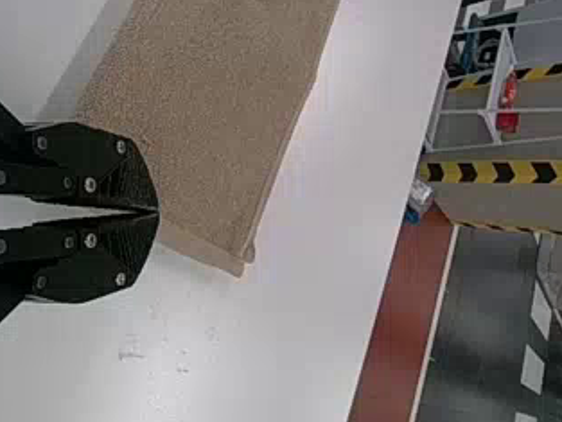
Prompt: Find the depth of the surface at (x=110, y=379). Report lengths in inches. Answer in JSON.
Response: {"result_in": 10.0}

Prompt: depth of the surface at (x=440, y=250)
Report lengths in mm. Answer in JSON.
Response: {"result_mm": 2862}

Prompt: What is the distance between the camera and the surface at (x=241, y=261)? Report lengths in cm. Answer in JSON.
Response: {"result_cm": 31.8}

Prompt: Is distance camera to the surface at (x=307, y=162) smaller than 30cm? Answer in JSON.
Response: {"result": false}

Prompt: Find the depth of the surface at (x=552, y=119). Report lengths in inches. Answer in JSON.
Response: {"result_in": 78.3}

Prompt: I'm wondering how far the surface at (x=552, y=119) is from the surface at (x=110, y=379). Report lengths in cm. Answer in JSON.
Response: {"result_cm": 238.7}

